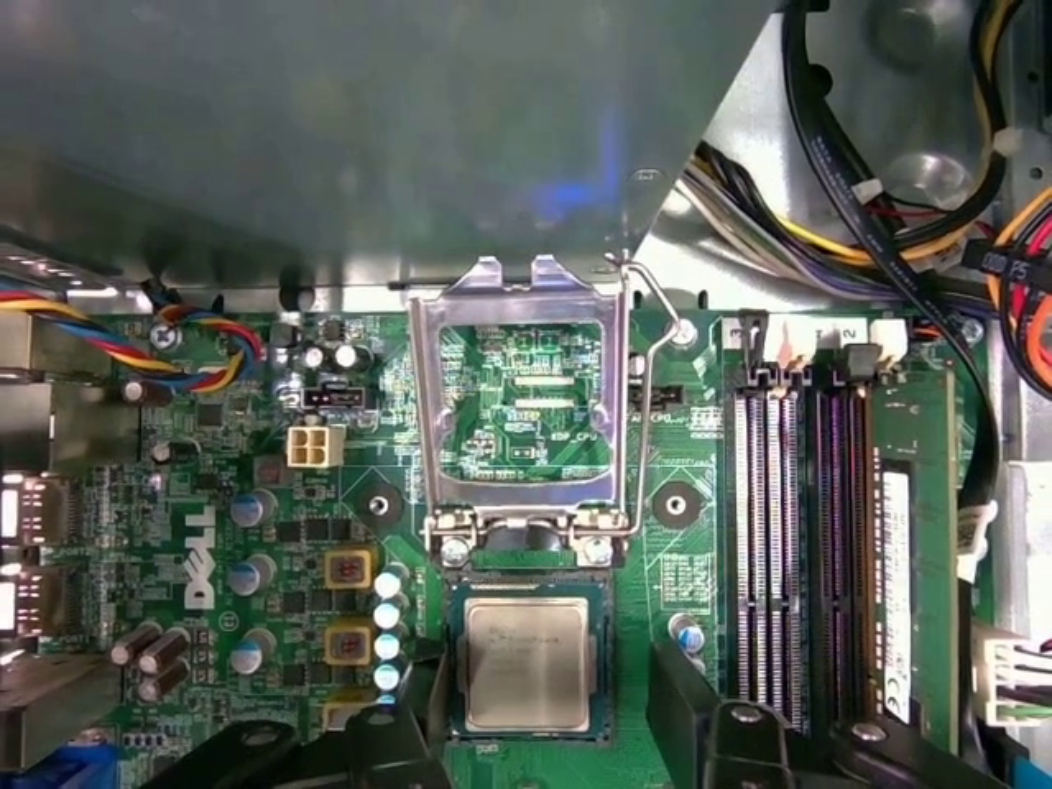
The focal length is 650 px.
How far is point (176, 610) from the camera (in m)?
0.17
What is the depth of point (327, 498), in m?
0.17
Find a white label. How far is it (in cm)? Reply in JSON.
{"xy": [199, 599], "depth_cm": 16.5}
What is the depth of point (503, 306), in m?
0.14
